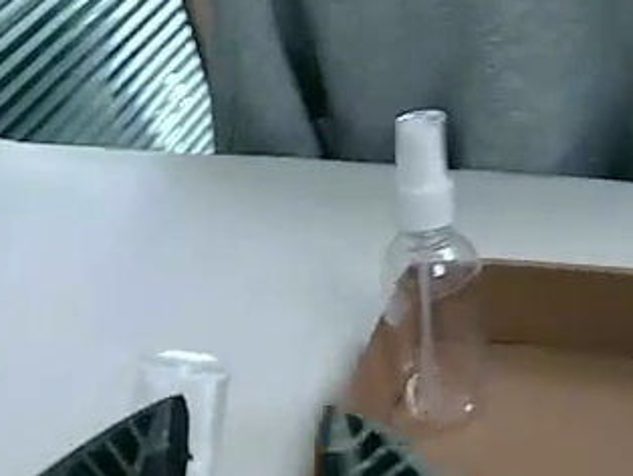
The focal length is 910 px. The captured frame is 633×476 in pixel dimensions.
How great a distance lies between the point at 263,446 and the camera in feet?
1.522

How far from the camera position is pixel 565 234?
22.29 inches

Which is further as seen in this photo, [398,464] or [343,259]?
[343,259]

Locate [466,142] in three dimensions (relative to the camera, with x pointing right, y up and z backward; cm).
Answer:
(9.9, 6.3, -62.2)

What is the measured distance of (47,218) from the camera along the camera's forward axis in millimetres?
693

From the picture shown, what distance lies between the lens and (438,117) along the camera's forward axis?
384 millimetres

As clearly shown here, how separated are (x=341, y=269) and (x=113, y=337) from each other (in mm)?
150

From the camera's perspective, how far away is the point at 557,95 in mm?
576

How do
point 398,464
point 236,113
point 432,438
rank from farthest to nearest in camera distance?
1. point 236,113
2. point 432,438
3. point 398,464

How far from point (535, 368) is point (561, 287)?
4.7 cm

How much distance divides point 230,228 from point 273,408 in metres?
0.177

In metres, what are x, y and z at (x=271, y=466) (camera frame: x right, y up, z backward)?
(-0.023, -0.116, -0.452)

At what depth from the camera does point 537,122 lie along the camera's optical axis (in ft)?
1.941

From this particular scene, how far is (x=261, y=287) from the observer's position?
567mm

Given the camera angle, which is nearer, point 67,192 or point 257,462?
point 257,462

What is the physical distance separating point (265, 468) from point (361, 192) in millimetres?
237

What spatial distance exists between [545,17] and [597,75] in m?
0.048

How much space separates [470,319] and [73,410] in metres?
0.240

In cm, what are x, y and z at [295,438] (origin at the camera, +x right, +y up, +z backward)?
(-1.1, -10.4, -46.4)

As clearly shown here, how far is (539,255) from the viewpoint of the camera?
55.7 cm

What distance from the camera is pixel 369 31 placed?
598 millimetres

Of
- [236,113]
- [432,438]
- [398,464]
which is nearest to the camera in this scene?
[398,464]
